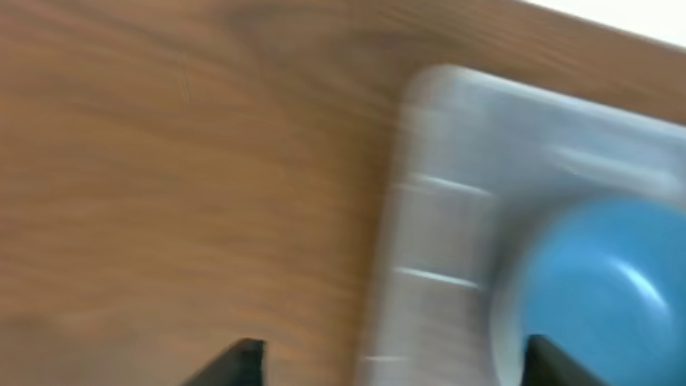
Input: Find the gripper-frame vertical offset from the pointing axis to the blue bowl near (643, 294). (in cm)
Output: 15.6cm down.
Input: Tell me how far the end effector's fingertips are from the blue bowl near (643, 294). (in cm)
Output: ~32.6cm.
